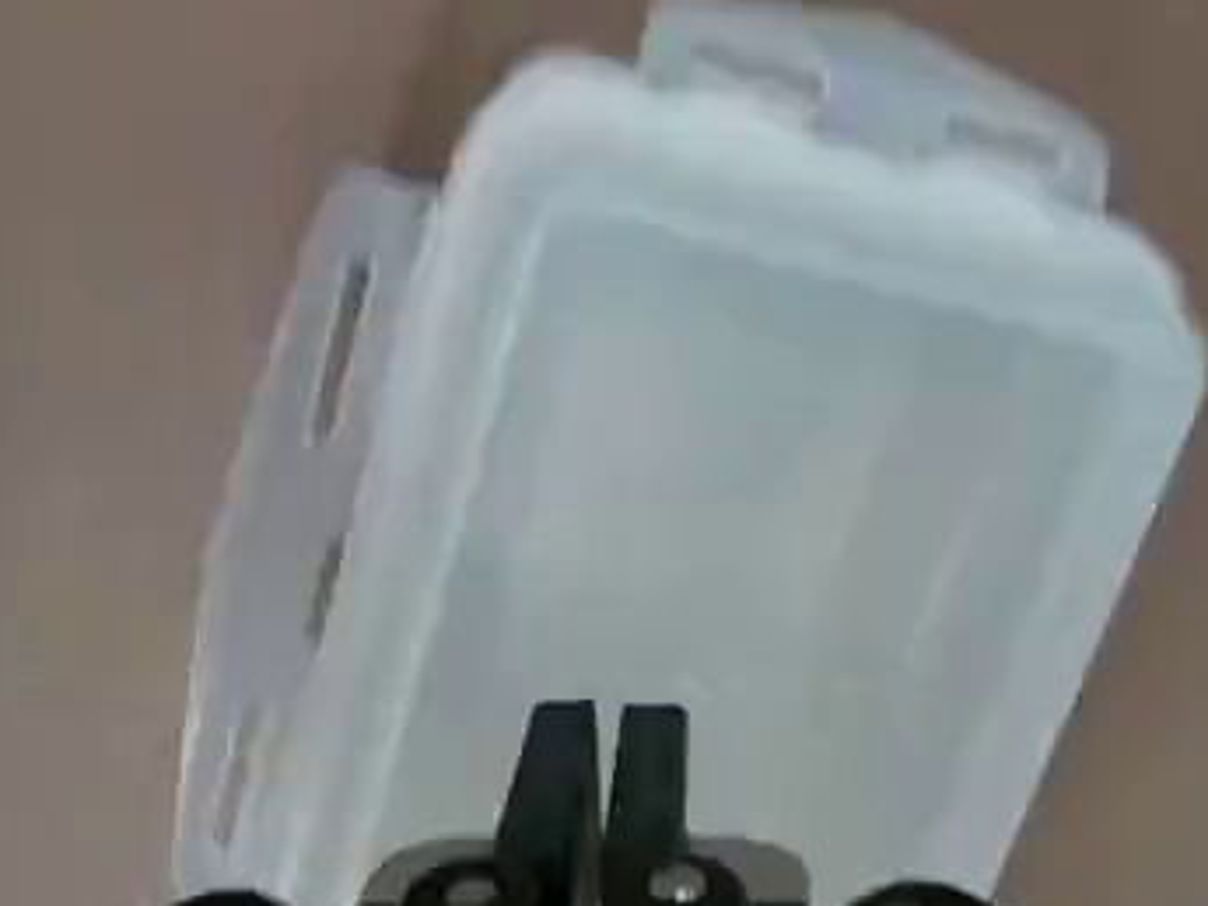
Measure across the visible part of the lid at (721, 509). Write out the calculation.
Actual size ≈ 22.2 cm
Edge pixels: (271, 374), (1102, 625)
Apparent size = √((1102 − 271)² + (625 − 374)²) = 868 px
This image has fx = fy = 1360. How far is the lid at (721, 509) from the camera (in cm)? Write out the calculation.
Depth = focal length × actual size ÷ apparent size = 1360 × 22.2 ÷ 868 = 34.8 cm
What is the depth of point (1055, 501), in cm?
32.2
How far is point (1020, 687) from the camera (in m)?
0.32
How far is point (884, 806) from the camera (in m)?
0.42
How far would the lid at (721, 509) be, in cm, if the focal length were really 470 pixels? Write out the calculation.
Depth = focal length × actual size ÷ apparent size = 470 × 22.2 ÷ 868 = 12.0 cm
